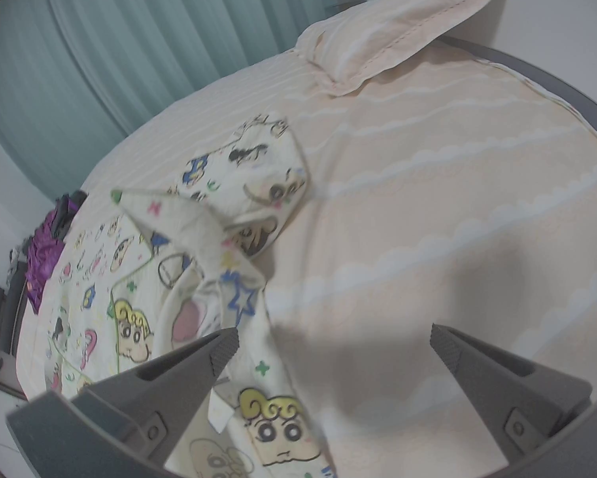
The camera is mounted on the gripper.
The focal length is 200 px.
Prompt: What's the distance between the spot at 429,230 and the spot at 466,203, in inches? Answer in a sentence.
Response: The spot at 429,230 and the spot at 466,203 are 1.6 inches apart.

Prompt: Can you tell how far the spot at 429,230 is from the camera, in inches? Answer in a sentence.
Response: The spot at 429,230 has a depth from the camera of 4.5 inches.

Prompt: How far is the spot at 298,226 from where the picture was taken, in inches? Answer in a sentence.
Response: The camera's distance to the spot at 298,226 comes out to 5.9 inches.

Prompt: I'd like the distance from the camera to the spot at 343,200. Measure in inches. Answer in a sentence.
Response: By my estimate, the spot at 343,200 is 6.0 inches from the camera.

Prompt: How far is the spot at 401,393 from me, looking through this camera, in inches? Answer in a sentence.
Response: From the lens, the spot at 401,393 is about 3.0 inches away.

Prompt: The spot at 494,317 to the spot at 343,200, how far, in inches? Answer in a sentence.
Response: Measured point to point, the spot at 494,317 and the spot at 343,200 are 5.0 inches apart.

